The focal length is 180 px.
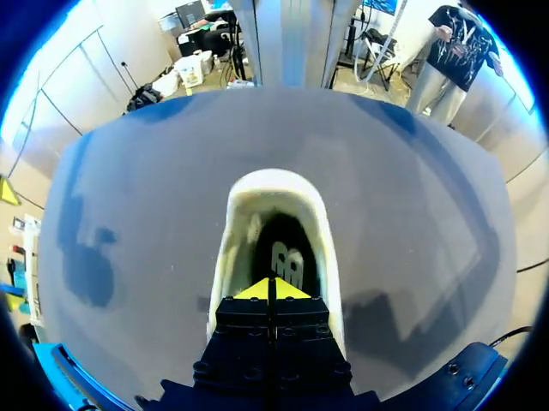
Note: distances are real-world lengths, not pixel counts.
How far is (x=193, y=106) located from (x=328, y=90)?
0.245 m

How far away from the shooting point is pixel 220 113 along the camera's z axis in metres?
0.252

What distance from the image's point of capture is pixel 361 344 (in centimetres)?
14.1

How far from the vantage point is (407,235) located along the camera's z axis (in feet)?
0.587

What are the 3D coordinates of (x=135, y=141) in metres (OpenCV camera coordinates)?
(-0.257, -0.127, 0.250)

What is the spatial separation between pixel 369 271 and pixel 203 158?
0.245 m

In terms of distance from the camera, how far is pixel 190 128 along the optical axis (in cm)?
24.6

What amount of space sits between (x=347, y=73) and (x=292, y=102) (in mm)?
2054

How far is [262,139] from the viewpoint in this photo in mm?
229

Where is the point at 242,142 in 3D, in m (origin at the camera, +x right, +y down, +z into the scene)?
(-0.041, -0.089, 0.228)

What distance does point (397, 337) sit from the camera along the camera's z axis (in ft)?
0.451

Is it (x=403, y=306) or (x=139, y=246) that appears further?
(x=139, y=246)

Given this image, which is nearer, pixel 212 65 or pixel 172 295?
pixel 172 295

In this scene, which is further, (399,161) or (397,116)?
(397,116)

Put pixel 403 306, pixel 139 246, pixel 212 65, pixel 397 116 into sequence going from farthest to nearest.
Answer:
pixel 212 65 > pixel 397 116 > pixel 139 246 > pixel 403 306

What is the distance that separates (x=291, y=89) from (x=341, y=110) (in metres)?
0.095

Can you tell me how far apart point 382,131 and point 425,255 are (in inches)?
7.74

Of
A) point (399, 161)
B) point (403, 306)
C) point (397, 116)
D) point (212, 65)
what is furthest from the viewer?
point (212, 65)

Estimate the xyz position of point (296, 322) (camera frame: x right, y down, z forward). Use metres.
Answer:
(0.010, 0.049, 0.068)

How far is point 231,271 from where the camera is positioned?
3.79 inches

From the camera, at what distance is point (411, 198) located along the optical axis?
0.637ft

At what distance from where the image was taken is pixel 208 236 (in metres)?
0.189

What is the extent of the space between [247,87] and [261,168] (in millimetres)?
184
